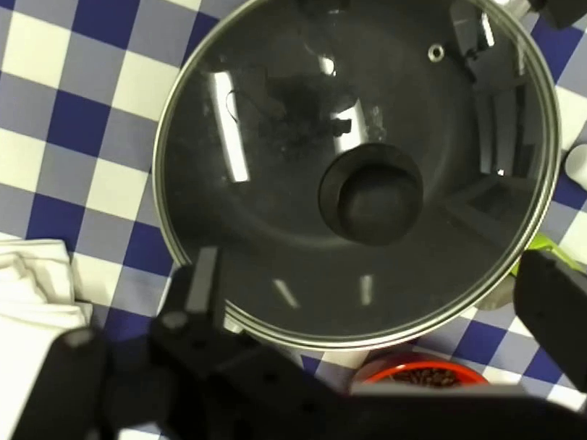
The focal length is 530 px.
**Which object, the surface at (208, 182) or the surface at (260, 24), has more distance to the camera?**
surface at (208, 182)

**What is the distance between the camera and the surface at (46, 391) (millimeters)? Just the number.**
92

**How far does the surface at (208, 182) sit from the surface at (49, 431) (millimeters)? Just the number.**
264

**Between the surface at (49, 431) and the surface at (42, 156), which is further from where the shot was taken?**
surface at (42, 156)

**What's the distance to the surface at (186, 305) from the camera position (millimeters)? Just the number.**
121

